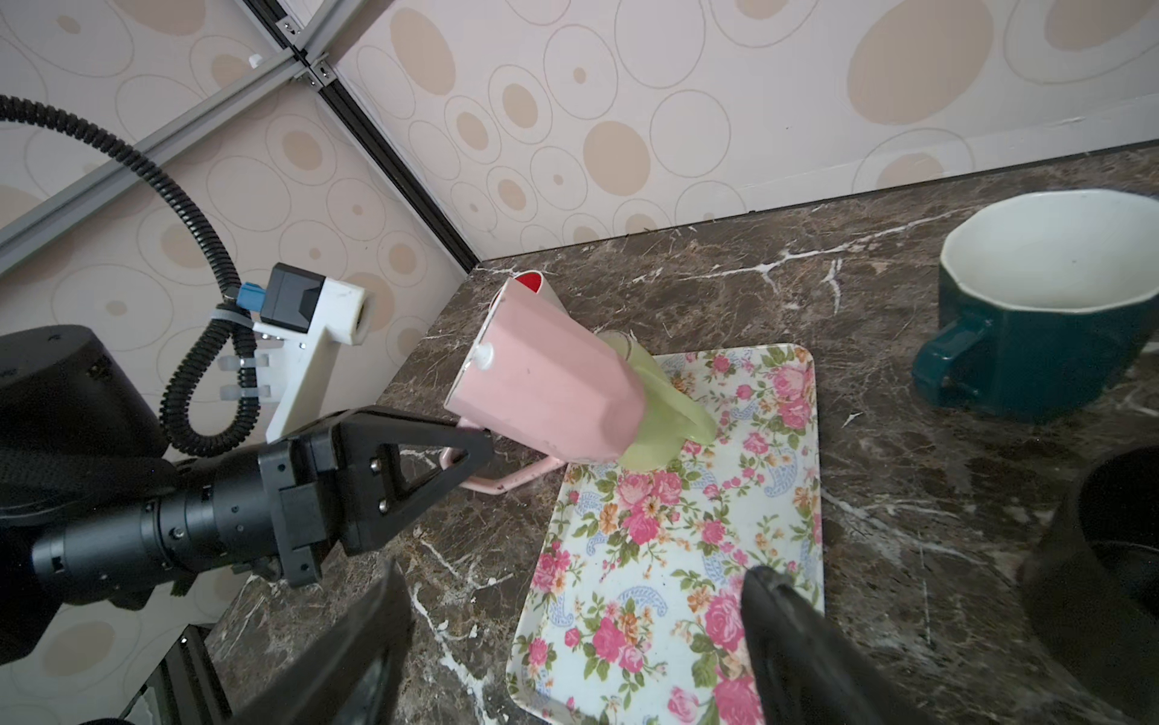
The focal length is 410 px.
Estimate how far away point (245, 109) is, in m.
0.61
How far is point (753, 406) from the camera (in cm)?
35.2
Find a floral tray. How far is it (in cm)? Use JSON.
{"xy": [629, 635], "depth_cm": 29.3}
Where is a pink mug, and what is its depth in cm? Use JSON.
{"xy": [545, 386], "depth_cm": 22.4}
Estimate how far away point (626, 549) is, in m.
0.33
